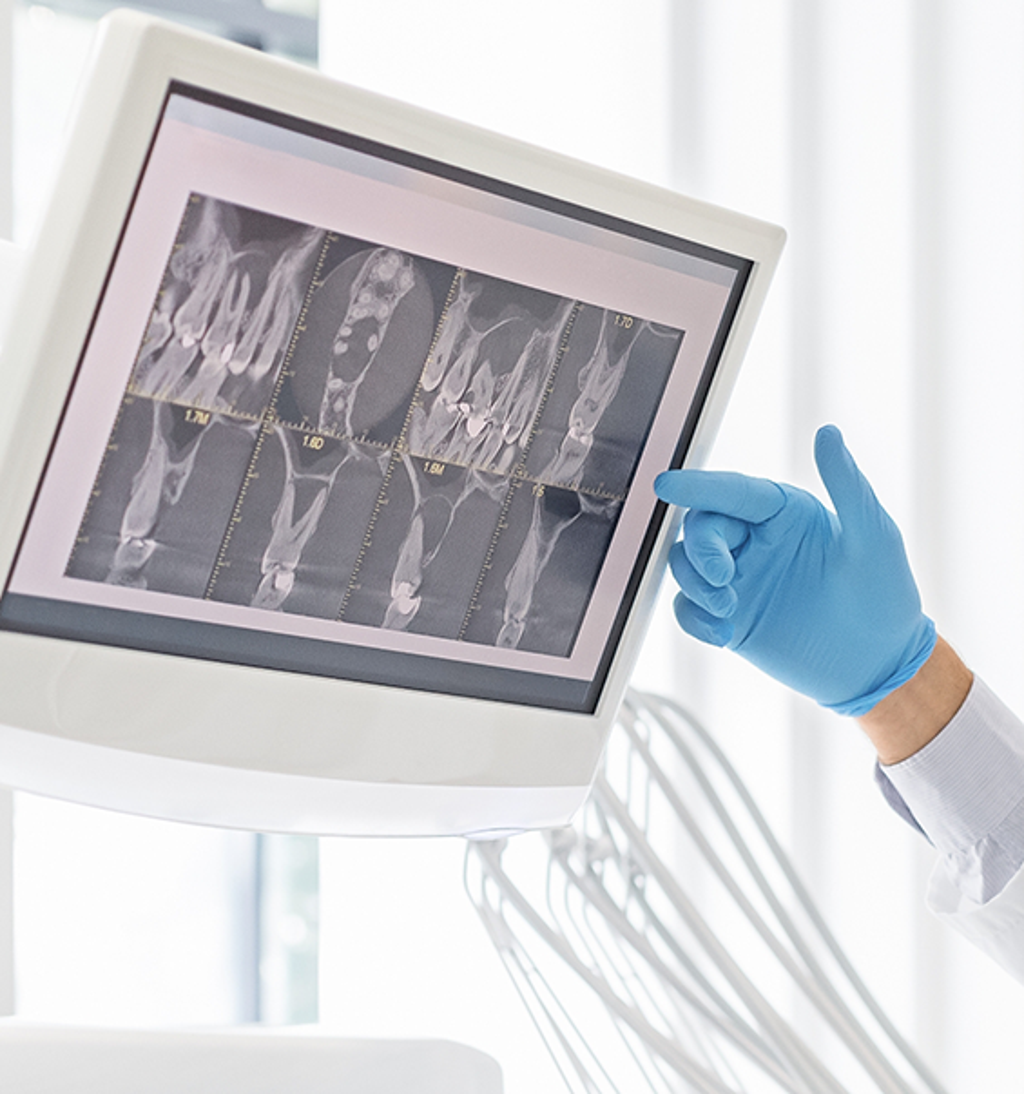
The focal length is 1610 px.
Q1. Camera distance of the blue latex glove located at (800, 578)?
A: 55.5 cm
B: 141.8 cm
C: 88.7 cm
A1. C: 88.7 cm

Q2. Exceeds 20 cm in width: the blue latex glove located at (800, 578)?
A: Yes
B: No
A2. B: No

